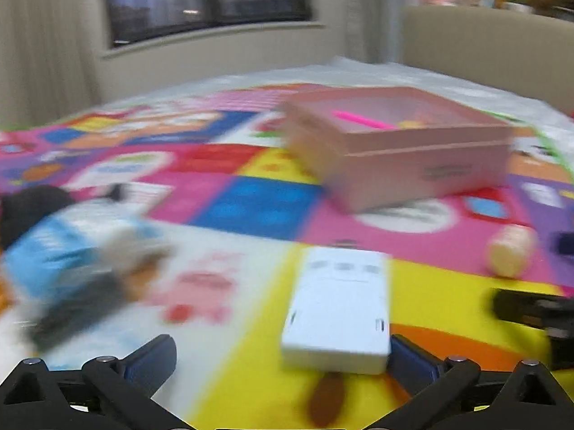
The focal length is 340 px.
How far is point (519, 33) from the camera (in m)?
0.768
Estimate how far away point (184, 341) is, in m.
0.169
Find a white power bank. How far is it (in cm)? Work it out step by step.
Location: (339, 312)
Opposite edges: (289, 306), (388, 315)
Span in the image = √((388 − 289)² + (315 − 306)²) = 99 px
Physical span ≈ 4.4 cm
Depth = focal length × physical span / span in the image = 340 × 4.4 / 99 = 15.1 cm
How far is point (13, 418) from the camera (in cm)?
5.1
